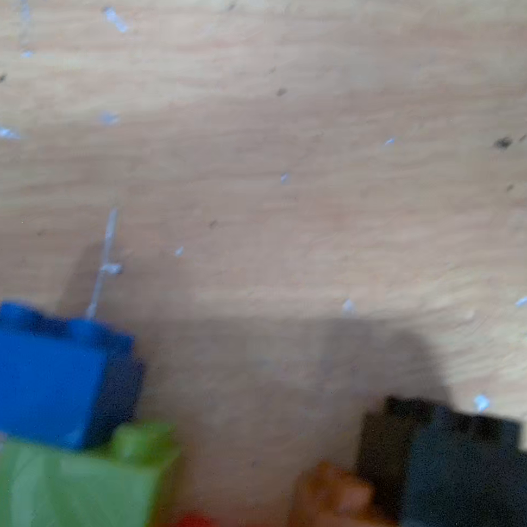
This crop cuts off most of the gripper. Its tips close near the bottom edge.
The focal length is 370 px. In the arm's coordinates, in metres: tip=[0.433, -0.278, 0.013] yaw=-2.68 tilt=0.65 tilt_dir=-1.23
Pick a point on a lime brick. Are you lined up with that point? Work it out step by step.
Lime brick: pixel (74, 506)
Spot straight below the gripper: (257, 520)
Gap right in the image ≈ -0.037 m
Gap up in the image ≈ 0.013 m
Image right, in the arm's axes = (cos(yaw), sin(yaw)) = (cos(-2.68), sin(-2.68)) = (-0.895, -0.445)
Image up, in the arm's axes = (-sin(yaw), cos(yaw)) = (0.445, -0.895)
Move = gap right · image right + gap up · image up = -0.037 · (-0.895, -0.445) + 0.013 · (0.445, -0.895) = (0.039, 0.005) m
Target = tip + move = (0.433, -0.278) + (0.039, 0.005) = (0.472, -0.273) m
Distance to move = √(0.039² + 0.005²) = 0.039 m
Lined up (within 0.02 m)? 0.039 ≥ 0.02, so no
